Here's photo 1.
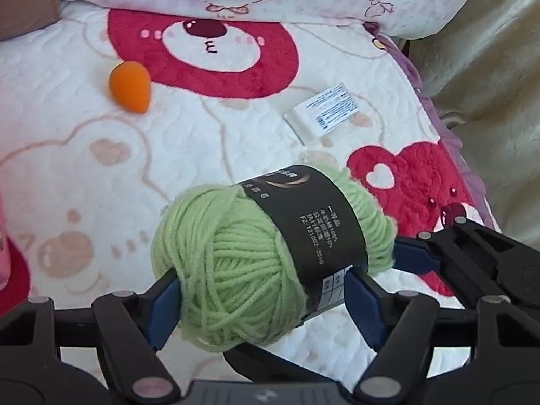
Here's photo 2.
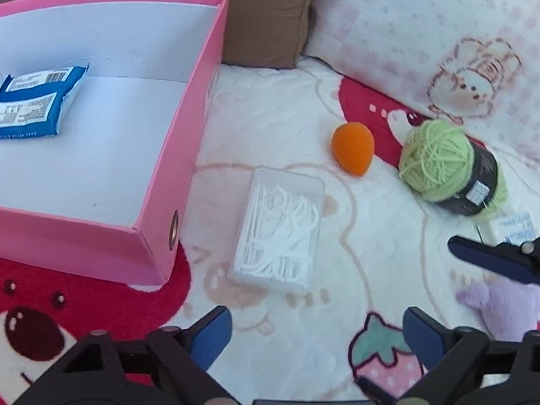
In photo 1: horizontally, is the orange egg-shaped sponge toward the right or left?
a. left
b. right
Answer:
a
